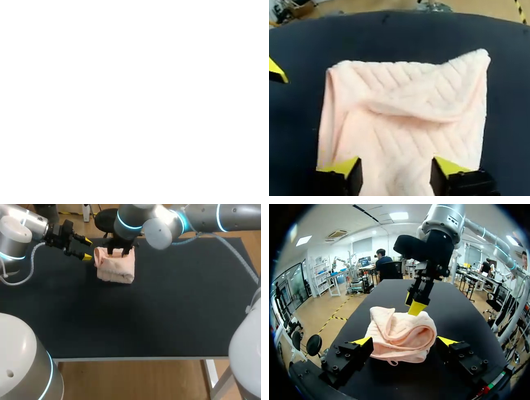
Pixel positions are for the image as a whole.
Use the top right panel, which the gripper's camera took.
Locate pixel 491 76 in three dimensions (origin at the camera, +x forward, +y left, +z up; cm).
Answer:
(22.7, -13.6, 3.2)

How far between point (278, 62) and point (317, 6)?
174.2 cm

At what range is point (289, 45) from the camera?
13.12 inches

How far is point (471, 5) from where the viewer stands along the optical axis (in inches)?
48.99

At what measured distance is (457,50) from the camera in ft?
0.83

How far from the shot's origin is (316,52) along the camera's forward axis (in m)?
0.30

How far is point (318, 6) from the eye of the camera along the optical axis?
161.6cm

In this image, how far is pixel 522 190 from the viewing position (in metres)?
0.16

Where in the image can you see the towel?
(402, 118)

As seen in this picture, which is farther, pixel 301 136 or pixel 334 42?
pixel 334 42

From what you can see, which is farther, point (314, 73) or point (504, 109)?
point (314, 73)

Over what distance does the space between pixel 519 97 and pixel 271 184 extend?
44.8 centimetres

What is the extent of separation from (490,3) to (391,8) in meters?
0.91

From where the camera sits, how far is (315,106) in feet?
0.85

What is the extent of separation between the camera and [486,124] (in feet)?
0.68

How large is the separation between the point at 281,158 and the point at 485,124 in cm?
33.3

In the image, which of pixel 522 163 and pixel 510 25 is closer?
pixel 522 163

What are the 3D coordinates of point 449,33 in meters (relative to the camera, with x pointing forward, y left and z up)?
(0.267, -0.084, 0.109)
